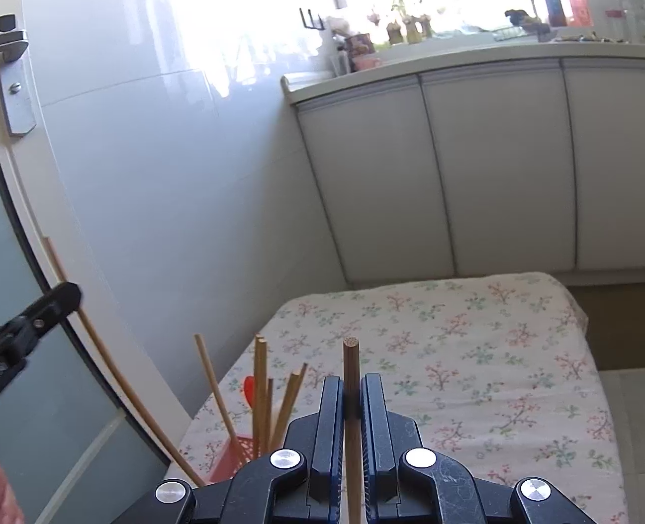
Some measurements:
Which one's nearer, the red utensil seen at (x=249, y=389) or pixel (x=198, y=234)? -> the red utensil seen at (x=249, y=389)
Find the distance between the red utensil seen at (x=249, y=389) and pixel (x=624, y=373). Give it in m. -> 0.859 m
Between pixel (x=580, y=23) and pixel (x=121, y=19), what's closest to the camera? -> pixel (x=121, y=19)
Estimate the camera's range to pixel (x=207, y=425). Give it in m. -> 0.513 m
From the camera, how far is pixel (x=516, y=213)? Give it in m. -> 0.938 m
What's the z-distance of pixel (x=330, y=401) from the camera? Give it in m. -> 0.085 m
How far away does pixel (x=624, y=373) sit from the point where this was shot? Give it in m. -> 0.644 m
